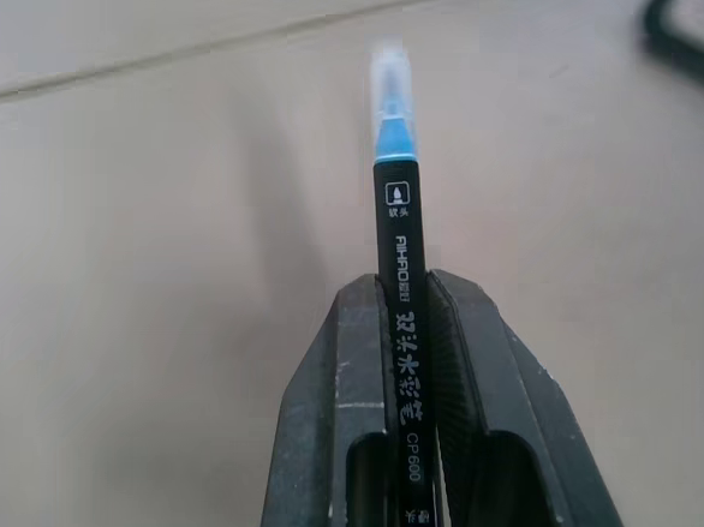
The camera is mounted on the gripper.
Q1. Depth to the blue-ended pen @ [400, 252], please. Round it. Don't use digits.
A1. Three inches.

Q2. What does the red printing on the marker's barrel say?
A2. The printing is white, not red.

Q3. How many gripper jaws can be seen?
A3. Two

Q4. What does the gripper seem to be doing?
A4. It seems to be holding a marker pen between its jaws.

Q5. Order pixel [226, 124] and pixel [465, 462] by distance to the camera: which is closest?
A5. Pixel [465, 462].

